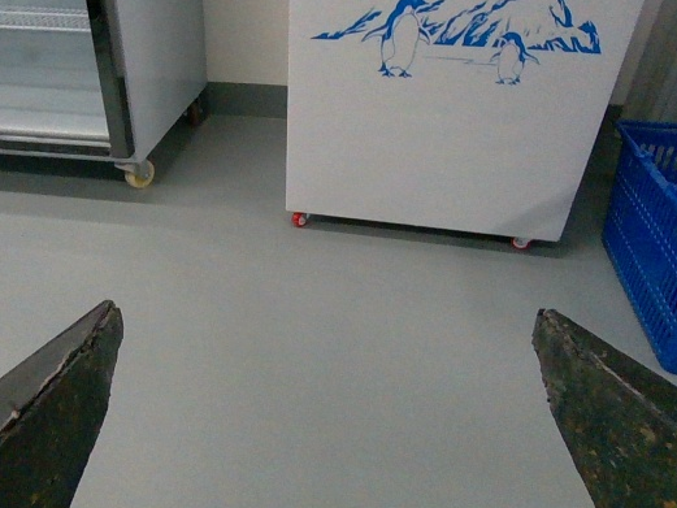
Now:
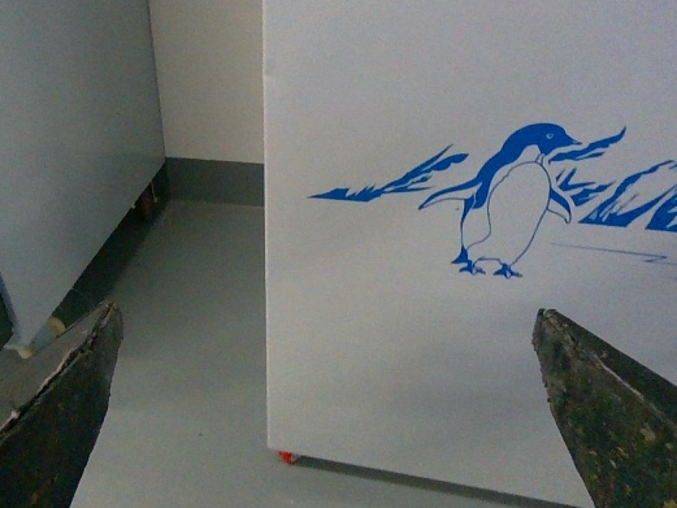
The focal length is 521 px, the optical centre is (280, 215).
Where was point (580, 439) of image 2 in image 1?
on the gripper
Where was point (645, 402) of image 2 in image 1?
on the gripper
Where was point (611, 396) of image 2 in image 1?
on the gripper
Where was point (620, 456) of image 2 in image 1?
on the gripper
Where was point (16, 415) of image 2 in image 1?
on the gripper
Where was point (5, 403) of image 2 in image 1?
on the gripper
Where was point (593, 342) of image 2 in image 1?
on the gripper
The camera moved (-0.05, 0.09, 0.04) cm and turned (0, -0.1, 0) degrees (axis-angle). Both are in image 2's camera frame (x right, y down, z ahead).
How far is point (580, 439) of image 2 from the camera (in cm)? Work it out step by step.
Match in image 1: it moves with the camera, so can't triangulate
Depth ≈ 8.5 cm
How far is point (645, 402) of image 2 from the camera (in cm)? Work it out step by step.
Match in image 1: it moves with the camera, so can't triangulate
Depth ≈ 7.2 cm
